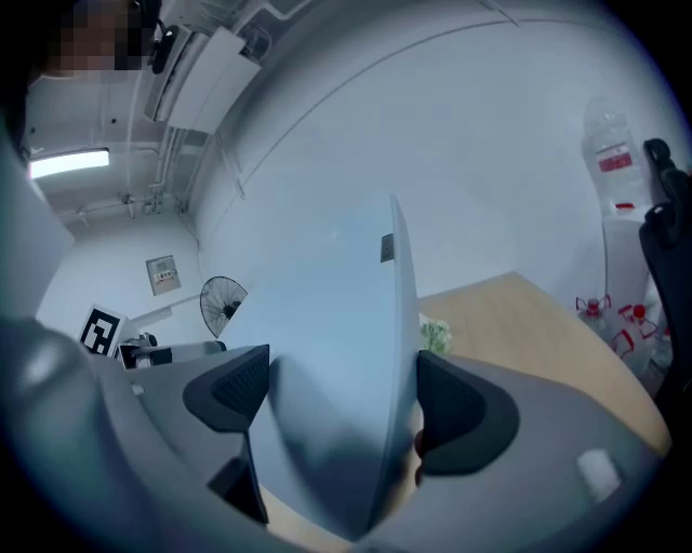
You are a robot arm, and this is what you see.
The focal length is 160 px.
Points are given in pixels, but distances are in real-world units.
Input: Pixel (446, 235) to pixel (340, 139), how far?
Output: About 79.7 centimetres
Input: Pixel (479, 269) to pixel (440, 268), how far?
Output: About 19.1 centimetres
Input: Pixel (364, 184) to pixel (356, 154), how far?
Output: About 18.1 centimetres
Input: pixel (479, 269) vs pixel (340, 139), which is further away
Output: Pixel (340, 139)
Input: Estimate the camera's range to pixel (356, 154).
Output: About 79.2 centimetres
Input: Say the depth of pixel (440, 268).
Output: About 74.0 centimetres
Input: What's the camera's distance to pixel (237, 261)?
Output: About 166.7 centimetres
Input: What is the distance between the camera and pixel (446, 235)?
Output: About 69.2 centimetres
